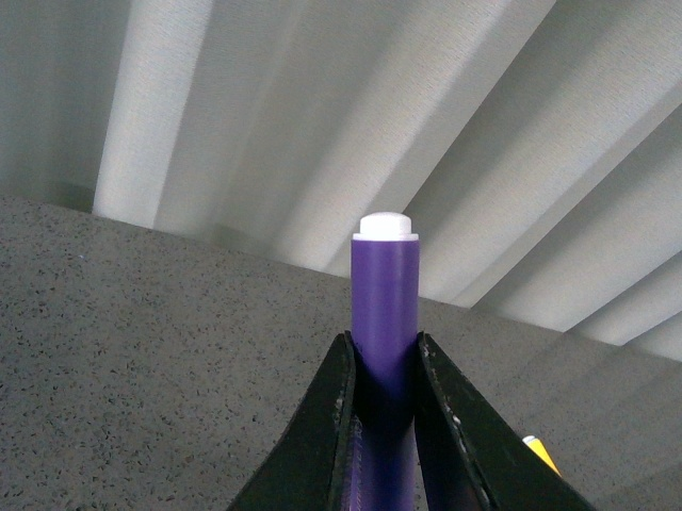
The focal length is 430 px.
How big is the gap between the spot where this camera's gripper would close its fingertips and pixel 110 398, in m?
0.192

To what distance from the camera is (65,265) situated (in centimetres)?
27.5

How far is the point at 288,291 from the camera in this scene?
1.195 ft

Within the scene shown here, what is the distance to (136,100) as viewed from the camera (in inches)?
10.54

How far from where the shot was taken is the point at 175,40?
240 mm

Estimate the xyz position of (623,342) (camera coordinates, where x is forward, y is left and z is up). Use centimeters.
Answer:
(61.4, -41.2, -11.8)

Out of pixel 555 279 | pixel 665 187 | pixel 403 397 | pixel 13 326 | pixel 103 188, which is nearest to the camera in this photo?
pixel 403 397

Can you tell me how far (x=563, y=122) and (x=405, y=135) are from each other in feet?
0.451

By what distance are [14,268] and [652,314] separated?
0.702 m

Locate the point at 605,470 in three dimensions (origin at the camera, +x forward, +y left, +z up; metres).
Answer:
(0.402, -0.253, -0.199)

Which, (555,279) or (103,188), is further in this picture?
(555,279)

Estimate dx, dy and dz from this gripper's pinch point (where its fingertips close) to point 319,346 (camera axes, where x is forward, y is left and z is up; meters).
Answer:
(0.232, 0.026, -0.045)

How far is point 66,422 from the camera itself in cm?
21.1

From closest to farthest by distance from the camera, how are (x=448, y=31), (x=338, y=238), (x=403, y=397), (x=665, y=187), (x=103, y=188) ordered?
(x=403, y=397), (x=448, y=31), (x=103, y=188), (x=338, y=238), (x=665, y=187)

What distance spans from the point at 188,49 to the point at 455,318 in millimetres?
359

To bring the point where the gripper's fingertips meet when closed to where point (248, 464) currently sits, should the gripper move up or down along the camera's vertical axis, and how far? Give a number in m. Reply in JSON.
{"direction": "down", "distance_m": 0.093}

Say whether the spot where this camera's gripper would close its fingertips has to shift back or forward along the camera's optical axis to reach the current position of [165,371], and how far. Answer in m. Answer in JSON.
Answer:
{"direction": "forward", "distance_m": 0.154}

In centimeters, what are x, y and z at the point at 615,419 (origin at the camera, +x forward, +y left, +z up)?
(47.6, -31.0, -17.9)

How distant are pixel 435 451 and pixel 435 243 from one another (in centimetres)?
37.5

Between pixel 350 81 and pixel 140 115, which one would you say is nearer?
pixel 140 115

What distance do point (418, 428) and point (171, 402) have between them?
201mm

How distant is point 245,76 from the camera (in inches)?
10.81

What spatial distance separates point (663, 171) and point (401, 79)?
11.75 inches

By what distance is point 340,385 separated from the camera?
0.255ft

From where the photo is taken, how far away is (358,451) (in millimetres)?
90

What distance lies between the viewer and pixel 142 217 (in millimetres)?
328

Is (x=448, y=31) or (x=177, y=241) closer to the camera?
(x=448, y=31)
